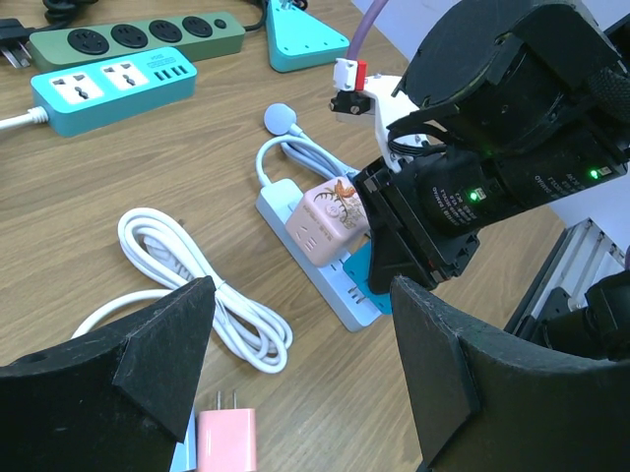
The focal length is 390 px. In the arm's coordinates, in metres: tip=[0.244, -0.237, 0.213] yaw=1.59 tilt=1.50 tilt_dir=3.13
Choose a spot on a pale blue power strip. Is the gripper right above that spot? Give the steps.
Pale blue power strip: at (89, 97)
Going straight down, the gripper lands at: (210, 396)
Offset right in the picture ≈ -0.158 m
Offset up in the picture ≈ 0.243 m
Picture right, in the arm's axes = (cos(yaw), sin(yaw)) = (cos(1.59), sin(1.59)) = (-0.019, 1.000)
Picture up, in the arm's axes = (-sin(yaw), cos(yaw)) = (-1.000, -0.019)
Move = offset right × picture right + offset up × picture up = -0.158 × (-0.019, 1.000) + 0.243 × (-1.000, -0.019) = (-0.240, -0.163) m
Goal = tip + move = (0.244, -0.237) + (-0.240, -0.163) = (0.004, -0.400) m
Distance to move = √((-0.240)² + (-0.163)²) = 0.290 m
Lined up (within 0.02 m)? 0.290 ≥ 0.02, so no
